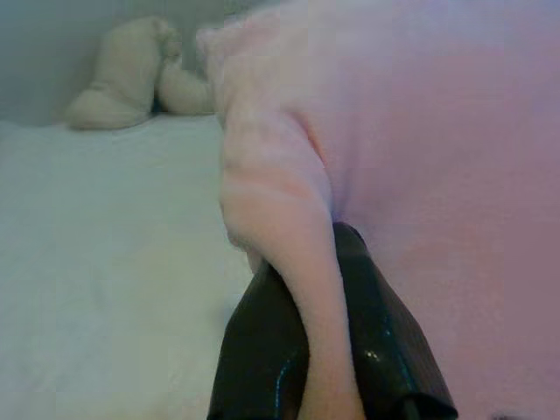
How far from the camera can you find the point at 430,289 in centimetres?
9.4

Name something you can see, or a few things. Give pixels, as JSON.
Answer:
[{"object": "cream plush toy", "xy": [123, 75]}]

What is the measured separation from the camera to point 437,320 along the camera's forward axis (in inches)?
3.51

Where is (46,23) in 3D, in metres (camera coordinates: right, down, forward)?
(-0.622, -0.495, 0.935)

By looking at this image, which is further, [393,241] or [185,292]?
[185,292]

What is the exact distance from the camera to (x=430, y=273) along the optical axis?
96 millimetres

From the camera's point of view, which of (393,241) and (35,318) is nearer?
(393,241)

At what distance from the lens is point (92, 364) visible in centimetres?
33.8

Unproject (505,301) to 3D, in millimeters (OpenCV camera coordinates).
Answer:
(58, 24, 92)

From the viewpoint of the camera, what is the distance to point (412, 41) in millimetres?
120

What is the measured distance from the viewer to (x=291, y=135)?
0.093m

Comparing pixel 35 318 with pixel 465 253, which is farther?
pixel 35 318

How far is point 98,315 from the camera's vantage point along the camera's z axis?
15.45 inches

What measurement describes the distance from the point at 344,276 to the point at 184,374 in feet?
1.047

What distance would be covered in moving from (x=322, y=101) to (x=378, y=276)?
0.055 m

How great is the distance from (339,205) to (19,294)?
46.9 cm

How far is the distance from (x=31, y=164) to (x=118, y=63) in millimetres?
377

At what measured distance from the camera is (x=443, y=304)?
0.092m
